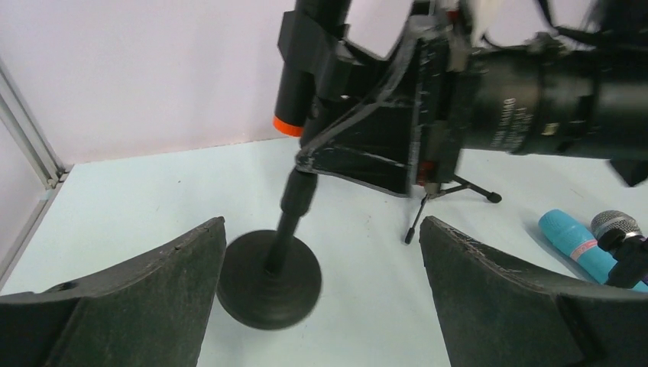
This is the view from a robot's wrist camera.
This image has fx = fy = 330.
| the small pink label left or right of hand | right |
| the tripod stand located at x=466, y=185 left/right of gripper | right |
| the small pink label depth value (millimeters) | 430 |
| fingertip plane to the tripod stand located at x=466, y=185 (millimeters) | 255 |
